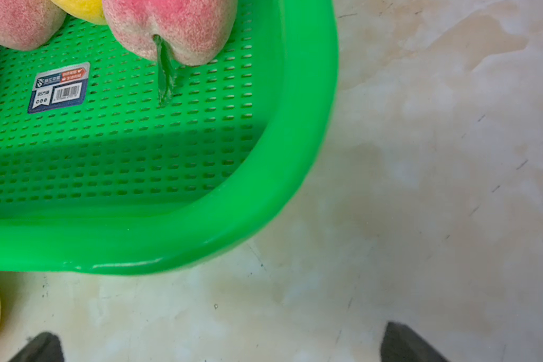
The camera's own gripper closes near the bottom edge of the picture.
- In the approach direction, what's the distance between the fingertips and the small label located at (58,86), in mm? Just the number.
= 208
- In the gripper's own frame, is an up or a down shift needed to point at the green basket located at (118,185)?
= down
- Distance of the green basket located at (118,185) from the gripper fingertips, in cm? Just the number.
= 15.5
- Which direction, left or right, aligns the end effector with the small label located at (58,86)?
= left
